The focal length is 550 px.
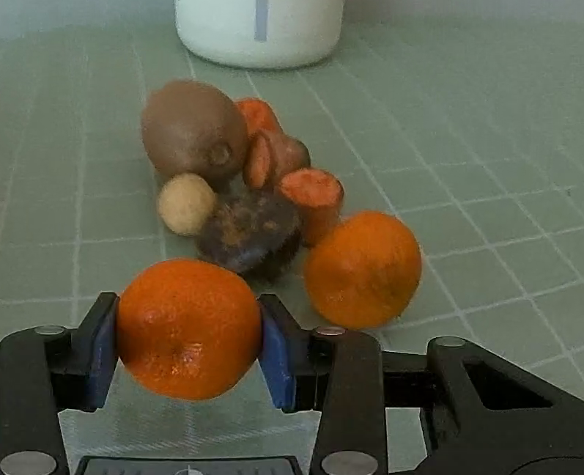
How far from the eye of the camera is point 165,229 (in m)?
0.23

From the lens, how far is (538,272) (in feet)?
0.77

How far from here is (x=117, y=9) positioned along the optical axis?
434 millimetres

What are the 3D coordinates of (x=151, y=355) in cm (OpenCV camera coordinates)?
(-3.1, 2.7, 12.1)

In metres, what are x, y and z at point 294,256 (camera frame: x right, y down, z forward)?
(0.001, 0.007, 0.209)

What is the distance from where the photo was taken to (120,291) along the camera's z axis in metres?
0.20

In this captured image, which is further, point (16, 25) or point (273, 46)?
point (16, 25)

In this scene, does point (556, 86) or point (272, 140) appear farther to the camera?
point (556, 86)

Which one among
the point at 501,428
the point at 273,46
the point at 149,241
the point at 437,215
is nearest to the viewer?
the point at 501,428

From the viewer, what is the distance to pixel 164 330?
120 mm

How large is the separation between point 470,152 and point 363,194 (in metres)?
0.09

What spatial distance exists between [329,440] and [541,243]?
0.707 ft

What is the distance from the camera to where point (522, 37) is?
0.50 meters

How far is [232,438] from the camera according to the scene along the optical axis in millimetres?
161

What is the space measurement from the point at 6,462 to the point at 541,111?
399 mm

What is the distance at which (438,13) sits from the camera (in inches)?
20.21

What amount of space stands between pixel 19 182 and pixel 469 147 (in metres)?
0.26

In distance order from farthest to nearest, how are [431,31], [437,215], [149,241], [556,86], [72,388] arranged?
[431,31], [556,86], [437,215], [149,241], [72,388]

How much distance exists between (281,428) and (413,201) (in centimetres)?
14.3

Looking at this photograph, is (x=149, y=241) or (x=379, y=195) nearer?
(x=149, y=241)

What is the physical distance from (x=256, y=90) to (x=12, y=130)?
15.8 cm

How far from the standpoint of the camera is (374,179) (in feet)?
0.92

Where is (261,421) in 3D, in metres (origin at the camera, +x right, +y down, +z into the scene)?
(-0.008, 0.058, 0.168)
